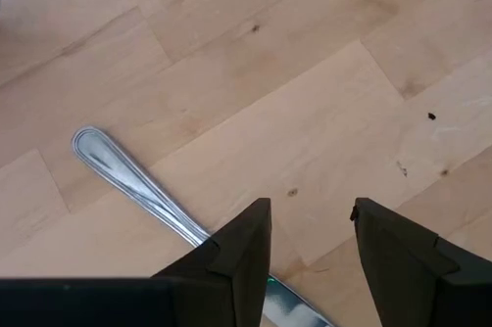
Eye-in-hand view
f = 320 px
The horizontal and vertical correction to target the knife is 0.3 inches left and 3.0 inches down.
The forward distance from the fingertips along the tool axis to the knife is 1.3 inches.
